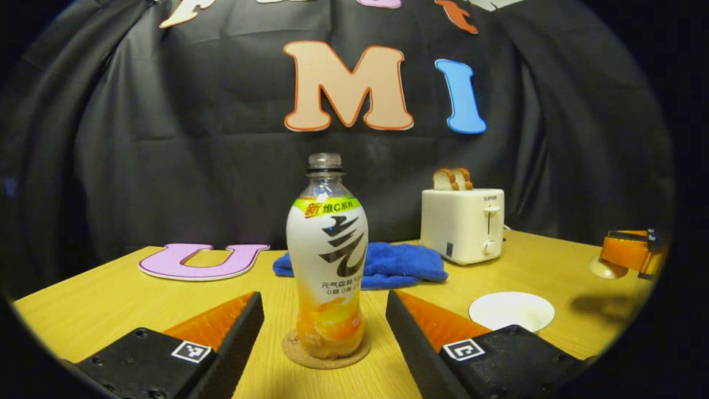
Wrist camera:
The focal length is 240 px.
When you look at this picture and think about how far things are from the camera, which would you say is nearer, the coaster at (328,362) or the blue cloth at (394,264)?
coaster

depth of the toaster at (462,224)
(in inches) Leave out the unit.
17.8

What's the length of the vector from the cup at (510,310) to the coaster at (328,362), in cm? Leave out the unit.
18.3

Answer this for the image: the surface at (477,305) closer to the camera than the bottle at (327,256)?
no

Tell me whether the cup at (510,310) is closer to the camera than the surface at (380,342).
yes

